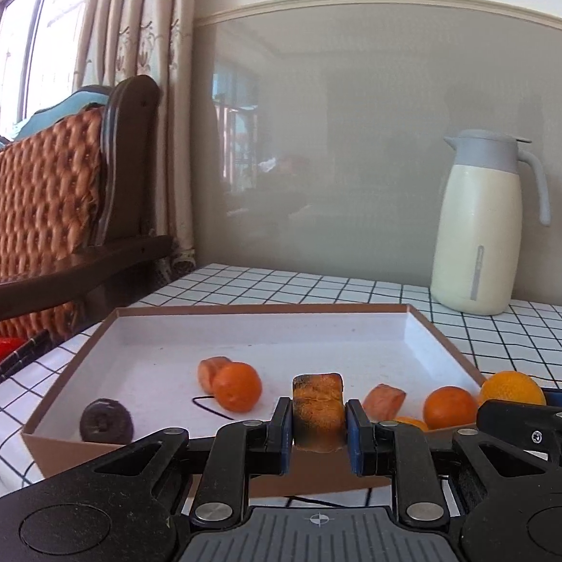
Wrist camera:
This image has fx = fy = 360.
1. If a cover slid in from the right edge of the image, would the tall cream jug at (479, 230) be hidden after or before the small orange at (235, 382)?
before
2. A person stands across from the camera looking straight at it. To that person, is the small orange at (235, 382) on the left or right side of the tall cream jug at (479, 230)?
right
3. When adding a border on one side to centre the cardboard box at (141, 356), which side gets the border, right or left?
left
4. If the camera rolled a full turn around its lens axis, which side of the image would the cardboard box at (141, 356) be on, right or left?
left
